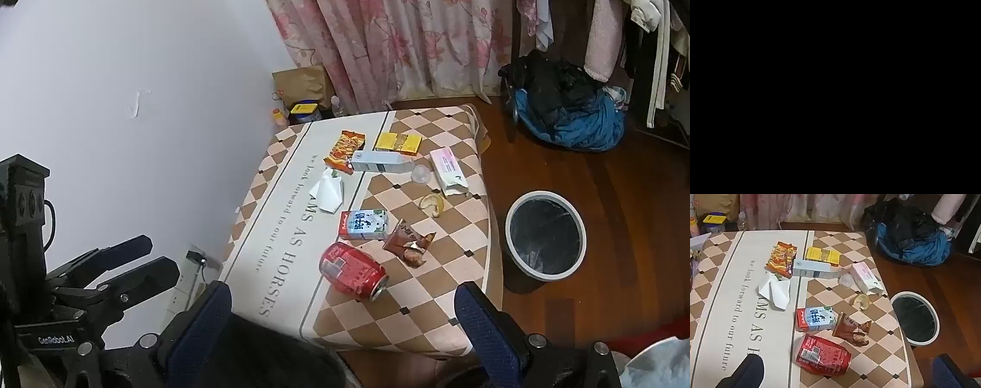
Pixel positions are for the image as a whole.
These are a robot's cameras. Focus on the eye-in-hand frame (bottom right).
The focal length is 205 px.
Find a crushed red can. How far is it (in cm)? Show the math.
Pixel: (823, 354)
Opposite edges: (799, 349), (848, 367)
Apparent size = sqrt((848 - 799)^2 + (367 - 349)^2) = 52 px
True size: about 10.2 cm
Distance from the camera = focal length * true size / apparent size = 205 * 10.2 / 52 = 40.2 cm
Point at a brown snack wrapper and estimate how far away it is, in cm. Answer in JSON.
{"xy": [852, 329], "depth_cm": 46.9}
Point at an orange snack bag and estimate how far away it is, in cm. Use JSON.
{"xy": [781, 257], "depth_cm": 55.0}
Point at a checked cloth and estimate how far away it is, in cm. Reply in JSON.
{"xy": [719, 302], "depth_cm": 44.1}
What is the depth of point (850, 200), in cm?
129.9
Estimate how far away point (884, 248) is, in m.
1.29
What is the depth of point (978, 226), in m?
1.08
